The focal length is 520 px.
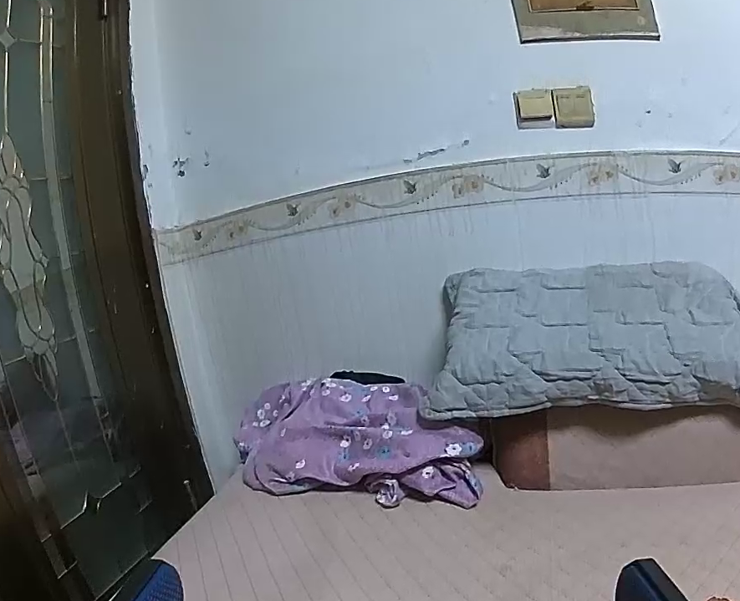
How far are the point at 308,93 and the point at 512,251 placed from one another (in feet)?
2.038

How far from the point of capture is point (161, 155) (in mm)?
1308

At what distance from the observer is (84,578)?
0.876 meters

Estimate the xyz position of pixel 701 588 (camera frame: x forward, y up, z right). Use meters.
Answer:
(0.459, -0.334, 0.417)

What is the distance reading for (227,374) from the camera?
4.522 feet

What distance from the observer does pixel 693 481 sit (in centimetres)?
71.8

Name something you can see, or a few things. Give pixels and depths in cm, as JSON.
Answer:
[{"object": "crumpled purple flowered garment", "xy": [350, 442], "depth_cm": 87.8}, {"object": "pink bolster", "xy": [672, 439], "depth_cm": 73.9}, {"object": "grey quilted pillow", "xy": [599, 341], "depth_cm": 77.1}]

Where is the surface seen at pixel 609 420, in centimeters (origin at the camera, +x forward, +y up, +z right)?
(78.2, -18.9, 40.8)

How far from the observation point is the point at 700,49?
2.928ft

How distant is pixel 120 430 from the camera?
43.10 inches

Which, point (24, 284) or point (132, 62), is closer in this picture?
point (24, 284)

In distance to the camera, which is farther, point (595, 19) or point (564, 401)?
point (595, 19)

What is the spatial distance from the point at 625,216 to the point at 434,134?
0.456 m

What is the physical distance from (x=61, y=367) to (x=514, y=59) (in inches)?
46.83

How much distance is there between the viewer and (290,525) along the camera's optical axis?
2.528 feet

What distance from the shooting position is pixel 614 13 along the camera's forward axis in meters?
0.943

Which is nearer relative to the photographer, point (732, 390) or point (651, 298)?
point (732, 390)

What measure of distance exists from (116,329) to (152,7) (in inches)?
38.32
